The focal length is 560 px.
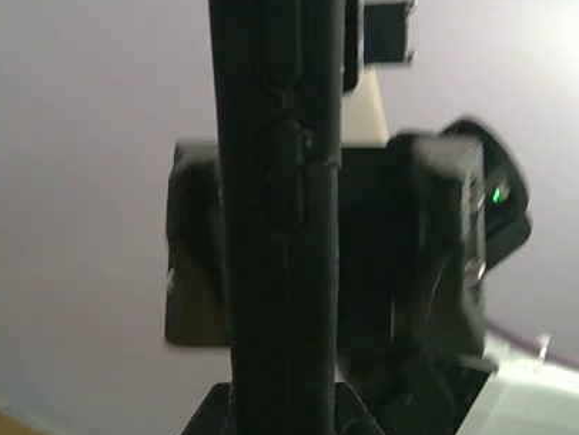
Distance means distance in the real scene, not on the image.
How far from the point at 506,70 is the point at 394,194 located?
0.544 meters

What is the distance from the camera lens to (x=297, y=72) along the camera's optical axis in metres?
0.054

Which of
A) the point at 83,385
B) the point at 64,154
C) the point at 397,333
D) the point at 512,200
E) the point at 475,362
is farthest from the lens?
the point at 83,385

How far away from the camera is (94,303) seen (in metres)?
0.727

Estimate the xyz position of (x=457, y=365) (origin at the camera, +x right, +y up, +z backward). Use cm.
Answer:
(8.4, -7.5, -28.2)

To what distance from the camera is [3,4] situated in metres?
0.657

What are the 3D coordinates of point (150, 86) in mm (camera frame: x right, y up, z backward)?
(-167, 158, -670)

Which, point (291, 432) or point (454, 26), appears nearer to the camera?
point (291, 432)

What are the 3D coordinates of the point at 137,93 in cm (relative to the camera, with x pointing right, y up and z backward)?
(-18.4, 15.0, -67.2)

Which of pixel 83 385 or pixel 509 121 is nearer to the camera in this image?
pixel 509 121

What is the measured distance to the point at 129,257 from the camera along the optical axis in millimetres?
713

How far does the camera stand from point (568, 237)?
0.685 m

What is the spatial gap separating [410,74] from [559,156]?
0.203 meters

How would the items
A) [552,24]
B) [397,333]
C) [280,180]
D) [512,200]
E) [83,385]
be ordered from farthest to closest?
[83,385]
[552,24]
[512,200]
[397,333]
[280,180]

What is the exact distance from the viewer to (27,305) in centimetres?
73.1

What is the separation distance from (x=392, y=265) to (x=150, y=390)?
645 millimetres

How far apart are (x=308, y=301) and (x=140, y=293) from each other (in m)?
0.693

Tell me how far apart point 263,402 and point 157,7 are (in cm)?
66.2

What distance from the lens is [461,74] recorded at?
65.3cm

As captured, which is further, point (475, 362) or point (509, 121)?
point (509, 121)

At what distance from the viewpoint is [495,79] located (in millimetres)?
653

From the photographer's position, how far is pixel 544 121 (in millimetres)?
660

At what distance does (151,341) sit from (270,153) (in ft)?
2.368
